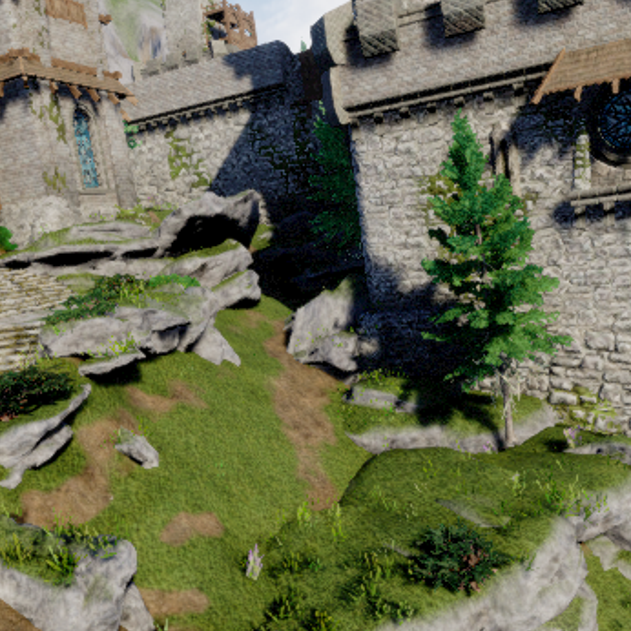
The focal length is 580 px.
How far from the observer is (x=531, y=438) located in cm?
2024

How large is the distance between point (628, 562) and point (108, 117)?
1105 inches

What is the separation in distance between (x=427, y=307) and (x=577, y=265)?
5.54 m

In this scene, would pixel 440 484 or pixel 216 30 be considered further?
pixel 216 30

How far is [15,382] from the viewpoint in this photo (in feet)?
44.5

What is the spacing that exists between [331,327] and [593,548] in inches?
487

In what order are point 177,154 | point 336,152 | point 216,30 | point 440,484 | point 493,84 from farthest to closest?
point 216,30 > point 177,154 > point 336,152 > point 493,84 > point 440,484

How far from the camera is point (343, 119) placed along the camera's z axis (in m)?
22.7

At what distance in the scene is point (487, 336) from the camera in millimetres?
19510

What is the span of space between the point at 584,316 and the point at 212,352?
1359 centimetres

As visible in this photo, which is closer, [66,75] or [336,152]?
[66,75]

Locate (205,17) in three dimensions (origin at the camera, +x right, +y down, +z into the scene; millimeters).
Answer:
(-12183, -32710, 63334)

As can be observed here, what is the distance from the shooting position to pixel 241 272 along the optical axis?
28436 mm

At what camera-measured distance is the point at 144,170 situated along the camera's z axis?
42438 millimetres

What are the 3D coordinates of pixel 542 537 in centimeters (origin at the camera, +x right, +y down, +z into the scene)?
(562, 550, 1479)

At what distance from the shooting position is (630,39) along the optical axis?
18.8 meters

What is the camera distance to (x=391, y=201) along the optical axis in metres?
23.1

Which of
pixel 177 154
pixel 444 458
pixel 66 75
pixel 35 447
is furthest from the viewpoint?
pixel 177 154

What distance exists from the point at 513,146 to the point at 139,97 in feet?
96.7

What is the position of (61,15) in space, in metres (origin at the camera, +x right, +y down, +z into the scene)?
(-11.79, -13.87, 26.42)

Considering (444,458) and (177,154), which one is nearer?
(444,458)

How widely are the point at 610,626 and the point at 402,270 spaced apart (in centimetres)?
1342

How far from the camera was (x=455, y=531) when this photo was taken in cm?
1471
